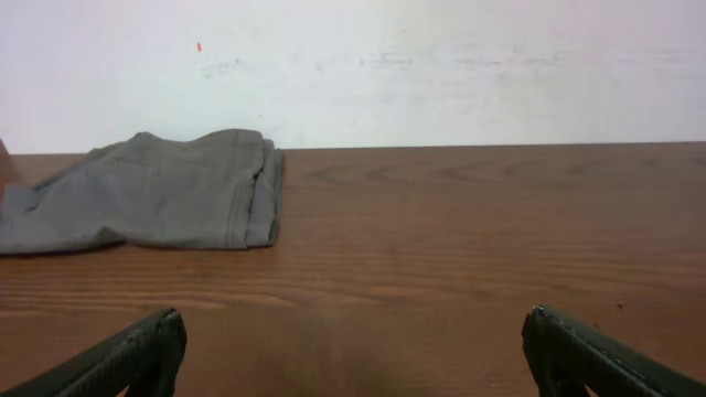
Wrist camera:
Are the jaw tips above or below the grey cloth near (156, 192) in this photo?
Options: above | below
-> below
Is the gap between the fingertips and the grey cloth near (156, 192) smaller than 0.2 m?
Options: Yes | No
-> No
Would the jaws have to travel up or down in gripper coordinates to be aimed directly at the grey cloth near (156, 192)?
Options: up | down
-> down
